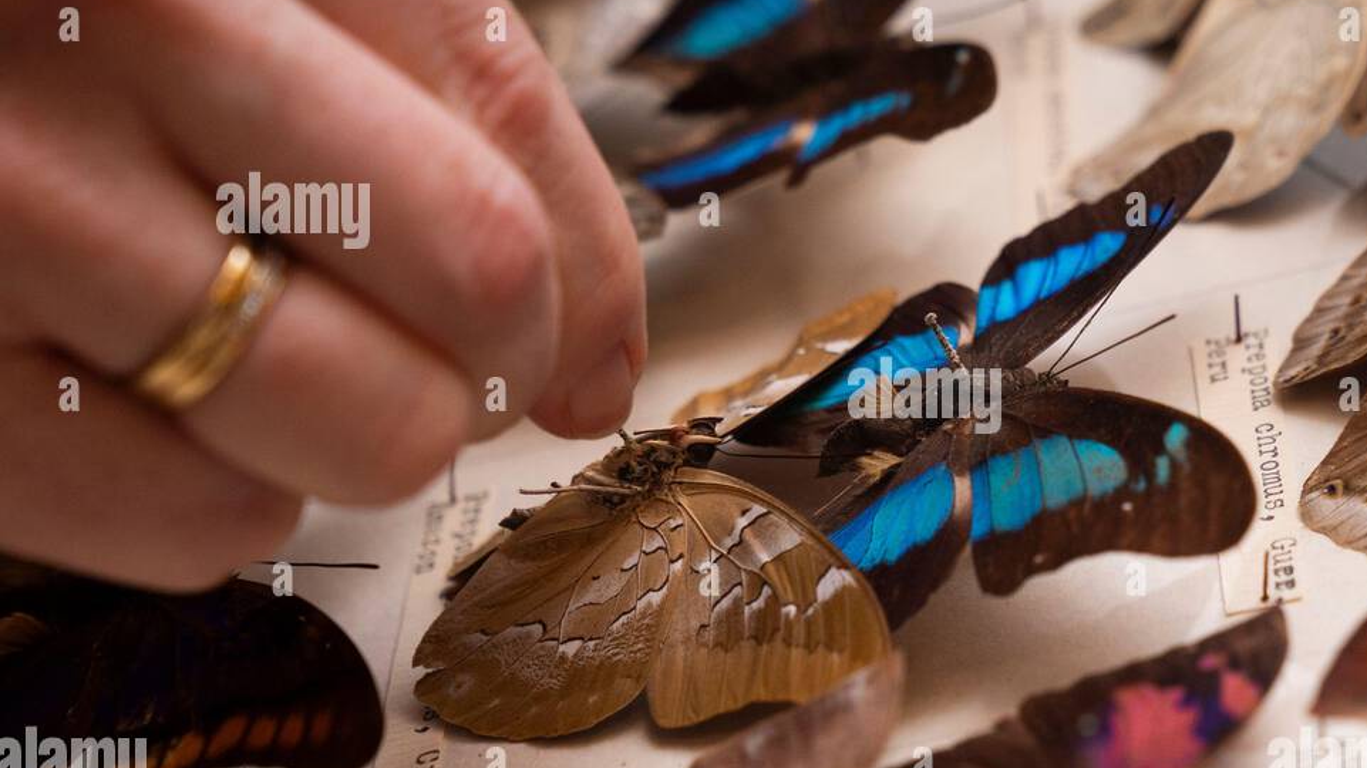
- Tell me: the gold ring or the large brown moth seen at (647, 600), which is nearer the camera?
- The gold ring.
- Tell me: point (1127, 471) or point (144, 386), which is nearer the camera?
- Point (144, 386).
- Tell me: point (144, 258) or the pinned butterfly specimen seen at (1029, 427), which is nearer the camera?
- Point (144, 258).
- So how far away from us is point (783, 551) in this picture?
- 250 millimetres.
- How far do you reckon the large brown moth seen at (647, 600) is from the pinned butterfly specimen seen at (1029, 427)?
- 45 millimetres.
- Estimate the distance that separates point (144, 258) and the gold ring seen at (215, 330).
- 9 millimetres.
